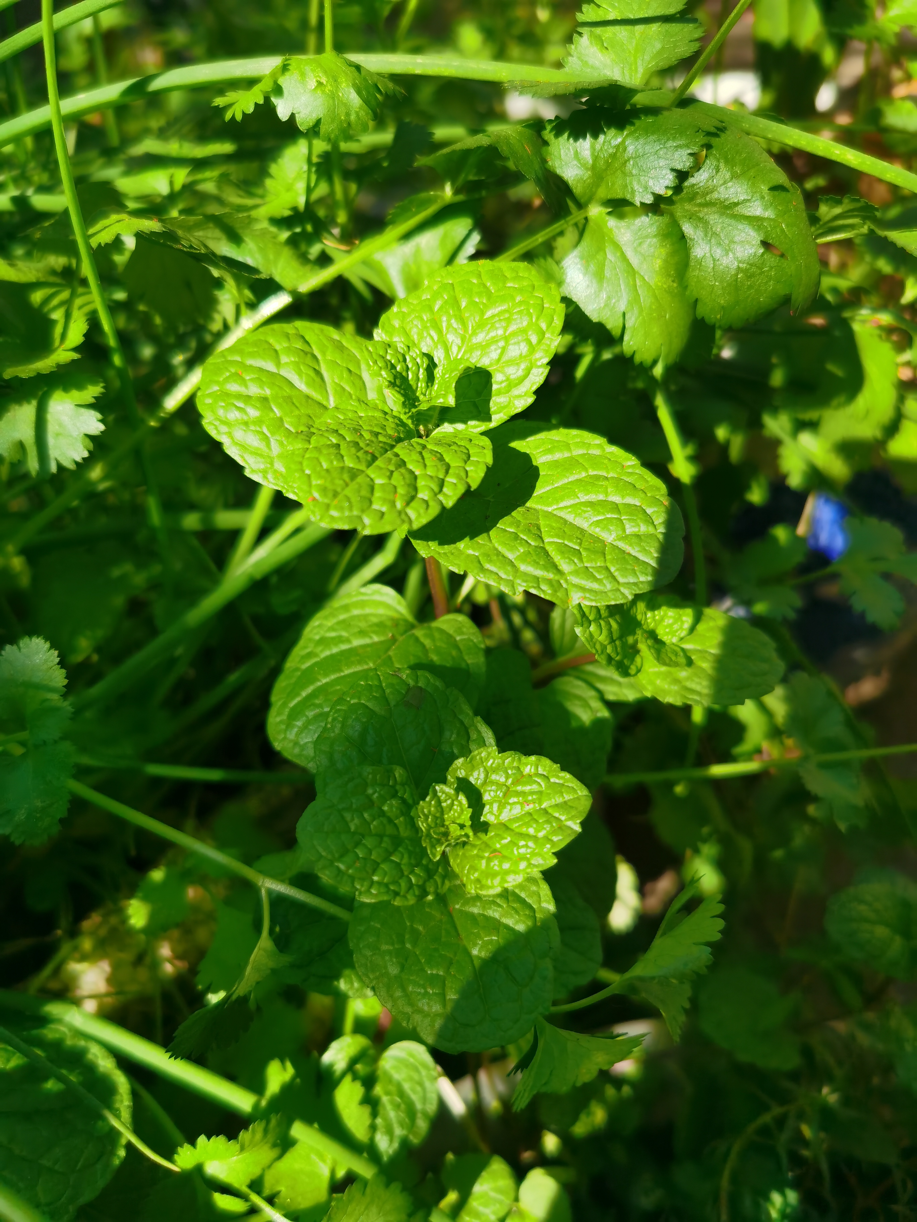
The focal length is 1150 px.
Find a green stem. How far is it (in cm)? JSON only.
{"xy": [204, 850], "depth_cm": 18.2}
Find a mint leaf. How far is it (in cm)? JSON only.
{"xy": [560, 521], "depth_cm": 17.0}
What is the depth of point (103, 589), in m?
0.220
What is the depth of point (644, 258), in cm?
18.6
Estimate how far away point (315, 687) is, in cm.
18.0
